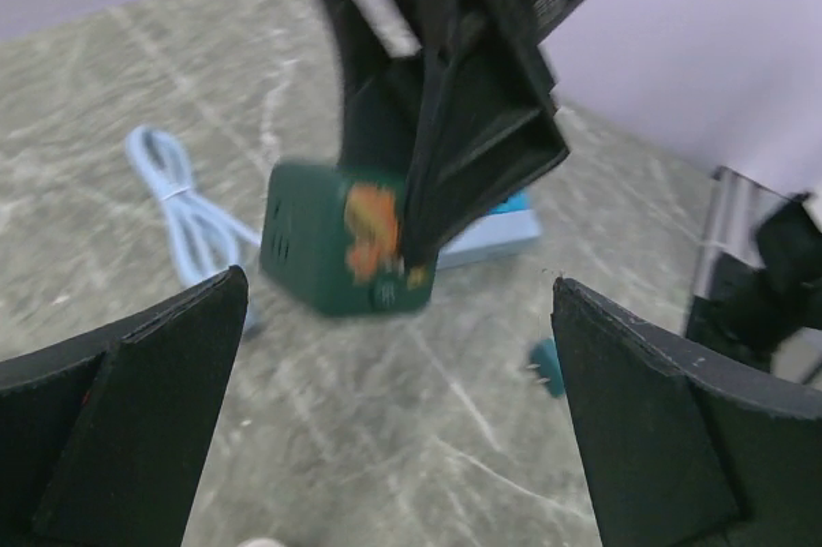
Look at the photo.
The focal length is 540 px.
> State the lateral offset of the pale blue power strip with respect to the gripper tips. No need to be exact.
8 cm right
> how far do the fingers have to go forward to get to the pale blue power strip
No need to be exact.
22 cm
